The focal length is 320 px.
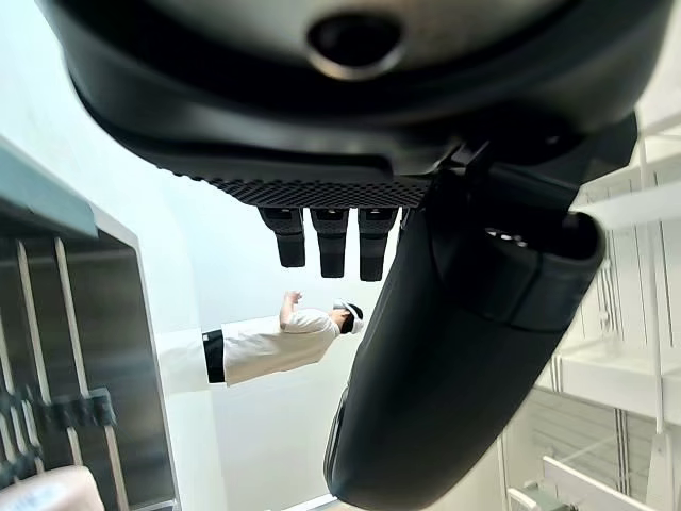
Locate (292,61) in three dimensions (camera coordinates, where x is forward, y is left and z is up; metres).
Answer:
(0.045, 0.009, 0.029)

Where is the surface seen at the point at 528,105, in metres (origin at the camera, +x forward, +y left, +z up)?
(0.047, -0.025, 0.024)

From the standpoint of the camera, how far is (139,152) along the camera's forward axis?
6.1 cm

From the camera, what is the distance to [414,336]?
0.067m

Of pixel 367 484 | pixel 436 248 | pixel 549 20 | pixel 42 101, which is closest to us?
pixel 549 20

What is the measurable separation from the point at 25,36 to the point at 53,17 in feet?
0.967

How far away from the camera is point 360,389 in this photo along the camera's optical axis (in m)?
0.084

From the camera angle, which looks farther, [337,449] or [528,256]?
[337,449]

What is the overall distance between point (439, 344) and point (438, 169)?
3.5 centimetres

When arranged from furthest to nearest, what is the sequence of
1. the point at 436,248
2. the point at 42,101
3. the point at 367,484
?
the point at 42,101
the point at 367,484
the point at 436,248

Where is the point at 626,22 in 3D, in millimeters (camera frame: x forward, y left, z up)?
(39, -34, 31)

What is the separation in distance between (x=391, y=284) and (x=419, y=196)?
25mm

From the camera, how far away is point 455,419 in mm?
72

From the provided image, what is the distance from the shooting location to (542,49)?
0.040 meters

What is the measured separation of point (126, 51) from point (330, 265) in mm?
152

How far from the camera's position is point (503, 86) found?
4.4cm

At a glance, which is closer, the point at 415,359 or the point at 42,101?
the point at 415,359

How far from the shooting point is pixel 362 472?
0.269 feet

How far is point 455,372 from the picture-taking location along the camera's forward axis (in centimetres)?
6.6

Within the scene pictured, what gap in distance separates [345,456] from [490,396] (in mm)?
43

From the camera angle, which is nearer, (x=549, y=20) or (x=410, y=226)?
(x=549, y=20)

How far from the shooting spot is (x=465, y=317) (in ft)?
0.200
